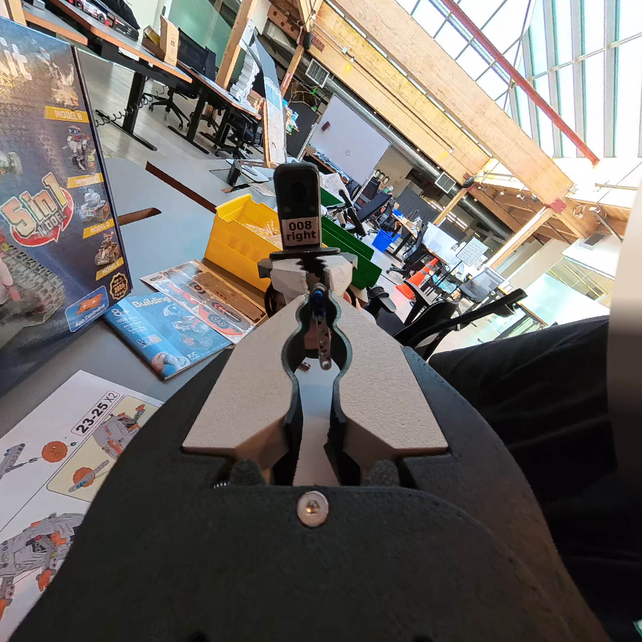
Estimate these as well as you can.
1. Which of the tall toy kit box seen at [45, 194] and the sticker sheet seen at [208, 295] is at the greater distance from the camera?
The sticker sheet
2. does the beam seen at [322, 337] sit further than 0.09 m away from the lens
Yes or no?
Yes
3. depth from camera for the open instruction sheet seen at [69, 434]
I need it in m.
0.219 m
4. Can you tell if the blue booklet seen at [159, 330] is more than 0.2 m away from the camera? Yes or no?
Yes
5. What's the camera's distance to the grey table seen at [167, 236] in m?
0.504 m
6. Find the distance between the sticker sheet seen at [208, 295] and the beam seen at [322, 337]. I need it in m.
0.354 m
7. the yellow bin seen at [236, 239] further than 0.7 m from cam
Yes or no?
No
